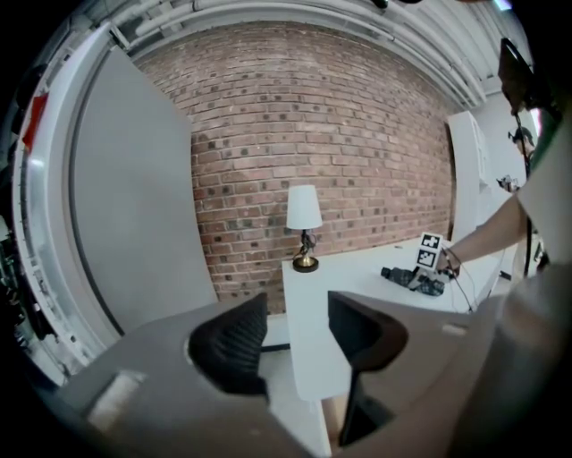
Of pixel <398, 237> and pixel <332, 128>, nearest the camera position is pixel <332, 128>.
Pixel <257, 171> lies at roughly 607 millimeters from the camera.
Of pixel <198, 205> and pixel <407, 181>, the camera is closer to pixel <198, 205>.
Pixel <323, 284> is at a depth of 492 millimeters.
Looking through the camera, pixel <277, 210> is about 657 millimeters away.
